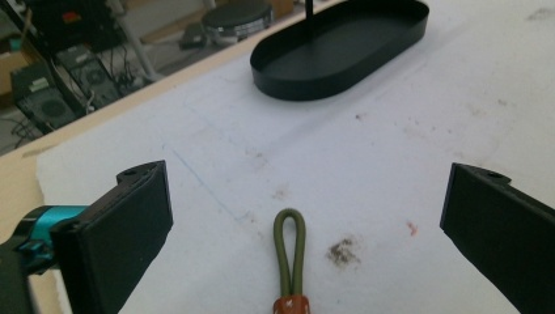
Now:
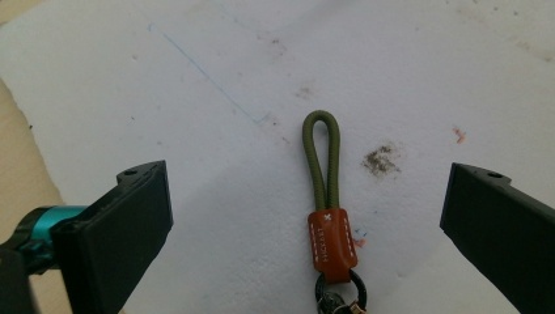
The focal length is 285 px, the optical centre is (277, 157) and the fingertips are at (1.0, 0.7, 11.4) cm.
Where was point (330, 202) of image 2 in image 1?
[293, 290]
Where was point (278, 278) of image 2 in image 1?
out of view
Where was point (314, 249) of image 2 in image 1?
out of view
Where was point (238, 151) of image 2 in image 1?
[219, 244]
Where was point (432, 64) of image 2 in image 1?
[386, 170]
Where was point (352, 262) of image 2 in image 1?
out of view
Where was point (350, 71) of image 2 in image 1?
[318, 177]
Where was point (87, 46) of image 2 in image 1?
[112, 160]
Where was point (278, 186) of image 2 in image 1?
[250, 276]
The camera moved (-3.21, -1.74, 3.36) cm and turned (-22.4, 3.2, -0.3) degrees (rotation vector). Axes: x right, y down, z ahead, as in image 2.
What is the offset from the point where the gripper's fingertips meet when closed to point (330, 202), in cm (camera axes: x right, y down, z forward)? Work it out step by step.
Match in image 1: (293, 290)
Lens distortion: small
Corrected for the turn = (293, 290) rotated by (22.4, -3.2, 0.3) degrees = (276, 170)
Disparity in x = 276 - 330 = -54 px
Pixels from centre = 276 - 277 = -1 px
Depth = (focal length * move right - pixels from centre * move ahead) / disparity = (285 * (-3.21) - (-1) * 3.36) / (-54) = (-914.85 - (-3.36)) / (-54) = -911.49 / (-54) = 16.9 cm
Right of the camera = (x - centre x) * depth / focal length = (330 - 277) * 16.9 / 285 = 3.1 cm
Down from the camera = (y - centre y) * depth / focal length = (202 - 157) * 16.9 / 285 = 2.7 cm
From the fingertips = (right, down, depth) - fingertips = (3.1, 2.7, 16.9) - (1.0, 0.7, 11.4) = (2.1, 2.0, 5.5) cm
Would closing now pinch that exact spot? no
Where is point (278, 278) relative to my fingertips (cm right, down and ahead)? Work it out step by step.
Match in image 1: out of view, so can't triangulate
Depth: about 16.6 cm
Right of the camera = (x - centre x) * depth / focal length = (278 - 277) * 16.6 / 285 = 0.1 cm
Down from the camera = (y - centre y) * depth / focal length = (278 - 157) * 16.6 / 285 = 7.0 cm
From the fingertips = (right, down, depth) - fingertips = (0.1, 7.0, 16.6) - (1.0, 0.7, 11.4) = (-0.9, 6.3, 5.2) cm
Would closing now pinch that exact spot? no
